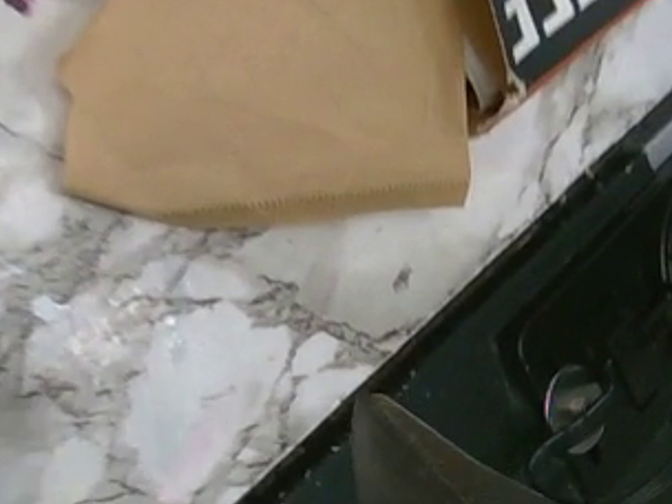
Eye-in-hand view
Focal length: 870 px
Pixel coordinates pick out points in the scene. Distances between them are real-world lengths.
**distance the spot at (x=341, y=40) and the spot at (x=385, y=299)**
8.0 cm

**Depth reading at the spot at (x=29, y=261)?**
20.1 cm

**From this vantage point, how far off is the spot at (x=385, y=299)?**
26.8 cm

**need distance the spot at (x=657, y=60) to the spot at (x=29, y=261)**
26.7 cm

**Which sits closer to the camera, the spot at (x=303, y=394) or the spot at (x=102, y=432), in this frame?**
The spot at (x=102, y=432)

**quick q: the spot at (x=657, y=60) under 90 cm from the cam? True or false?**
True

